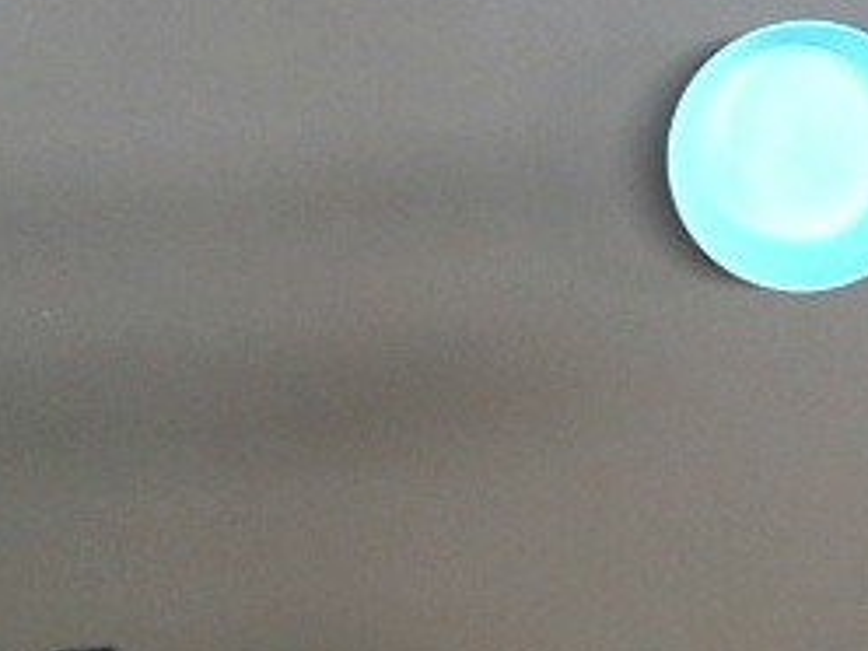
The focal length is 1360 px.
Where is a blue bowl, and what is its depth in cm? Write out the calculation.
Location: (803, 134)
Opposite edges: (803, 22), (803, 292)
Size in the image = 292 - 22 = 270 px
True size ≈ 12.1 cm
Distance = focal length × true size / size in the image = 1360 × 12.1 / 270 = 60.9 cm
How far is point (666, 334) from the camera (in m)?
0.650
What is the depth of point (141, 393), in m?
0.658
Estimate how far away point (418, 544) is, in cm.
66.7
